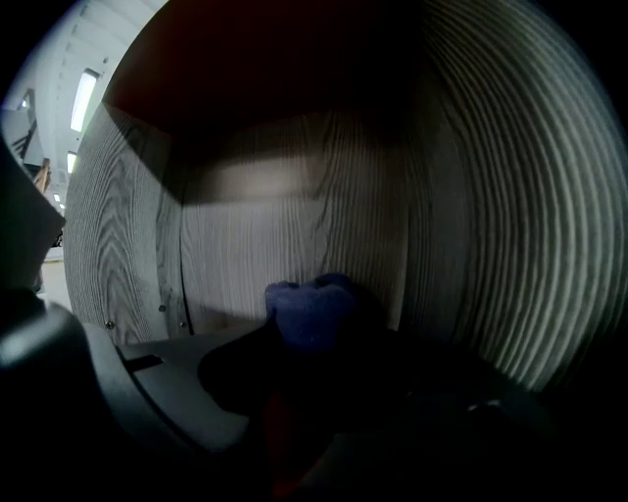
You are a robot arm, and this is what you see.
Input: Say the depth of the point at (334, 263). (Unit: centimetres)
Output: Estimated at 11.8 cm.
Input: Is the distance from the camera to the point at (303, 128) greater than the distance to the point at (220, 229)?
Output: No.
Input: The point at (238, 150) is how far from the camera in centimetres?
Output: Maybe 13.5 cm.
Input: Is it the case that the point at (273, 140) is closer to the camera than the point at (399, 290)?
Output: No.
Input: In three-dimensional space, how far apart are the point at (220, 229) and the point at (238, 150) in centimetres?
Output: They're about 8.9 cm apart.
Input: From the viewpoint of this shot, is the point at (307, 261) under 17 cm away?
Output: Yes.
